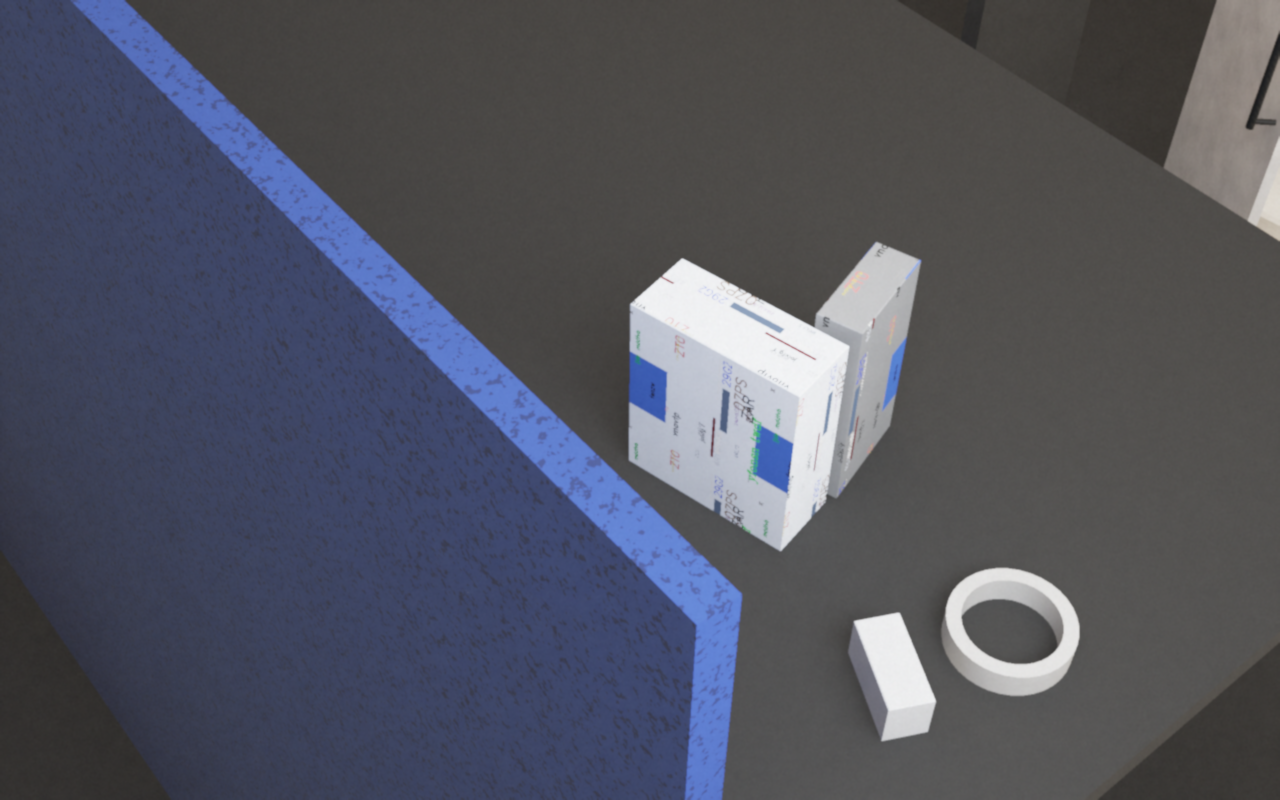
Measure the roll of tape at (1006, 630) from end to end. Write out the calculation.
Actual span ~ 9.6 cm
Edge pixels: (945, 613), (1074, 650)
Span in pixels = sqrt((1074 - 945)**2 + (650 - 613)**2) = 134 px
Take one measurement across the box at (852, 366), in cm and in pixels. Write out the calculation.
Actual span ~ 21.0 cm
Edge pixels: (829, 494), (876, 243)
Span in pixels = sqrt((876 - 829)**2 + (494 - 243)**2) = 255 px
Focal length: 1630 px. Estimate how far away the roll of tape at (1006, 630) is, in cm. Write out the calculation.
Depth = focal length * actual span / span in pixels = 1630 * 9.6 / 134 = 116.8 cm
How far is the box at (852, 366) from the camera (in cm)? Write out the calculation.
Depth = focal length * actual span / span in pixels = 1630 * 21.0 / 255 = 134.2 cm
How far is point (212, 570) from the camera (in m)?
1.17
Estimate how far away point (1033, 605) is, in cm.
124.4
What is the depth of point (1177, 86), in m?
3.26
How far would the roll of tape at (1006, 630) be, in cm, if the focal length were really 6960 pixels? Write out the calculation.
Depth = focal length * actual span / span in pixels = 6960 * 9.6 / 134 = 498.6 cm
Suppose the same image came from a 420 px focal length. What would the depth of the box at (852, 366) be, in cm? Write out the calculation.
Depth = focal length * actual span / span in pixels = 420 * 21.0 / 255 = 34.6 cm
